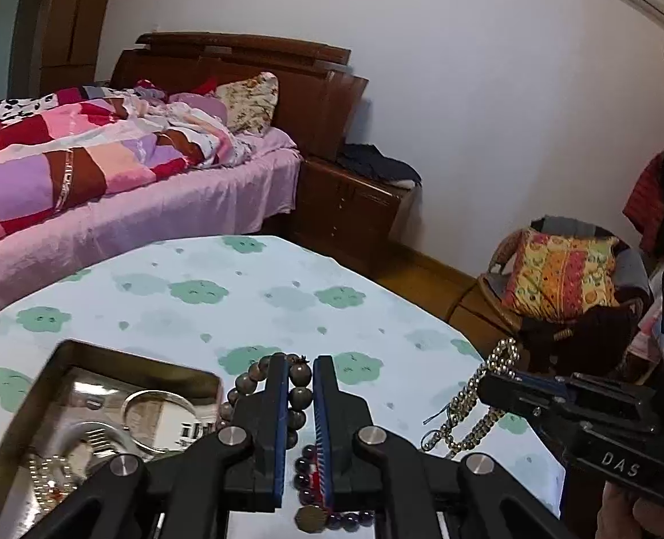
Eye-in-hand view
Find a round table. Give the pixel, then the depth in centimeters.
x=236, y=293, 41.8 cm
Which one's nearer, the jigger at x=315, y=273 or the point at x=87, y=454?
Not in the image.
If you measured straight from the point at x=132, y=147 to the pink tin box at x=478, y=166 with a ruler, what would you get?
Pink tin box not visible.
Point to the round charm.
x=311, y=516
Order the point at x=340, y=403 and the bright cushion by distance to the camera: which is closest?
The point at x=340, y=403.
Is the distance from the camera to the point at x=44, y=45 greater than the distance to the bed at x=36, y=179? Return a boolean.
True
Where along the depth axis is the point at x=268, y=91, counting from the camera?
Roughly 167.4 cm.
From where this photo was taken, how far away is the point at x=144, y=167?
Roughly 99.2 cm.
